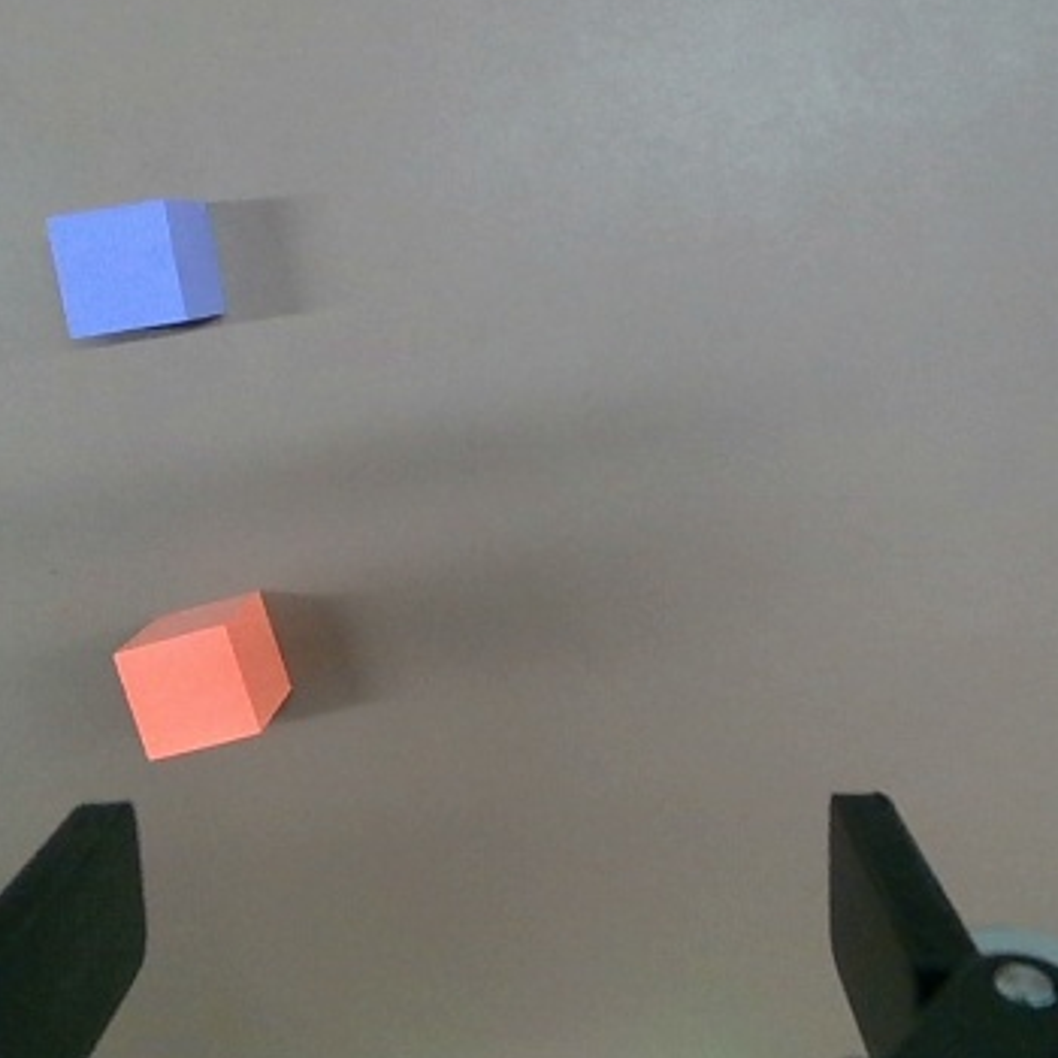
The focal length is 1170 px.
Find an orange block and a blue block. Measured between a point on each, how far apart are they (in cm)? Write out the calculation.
Orange block: at (204, 675), depth ~ 59.0 cm
Blue block: at (137, 264), depth ~ 56.3 cm
Gap across the image ~ 20.6 cm
Depth gap = 59.0 - 56.3 = 2.7 cm
Total distance = sqrt(gap across the image**2 + depth gap**2) = sqrt(20.6**2 + 2.7**2) = 20.8 cm
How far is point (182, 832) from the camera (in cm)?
66.8
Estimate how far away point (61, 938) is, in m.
0.126
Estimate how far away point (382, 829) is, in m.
0.663
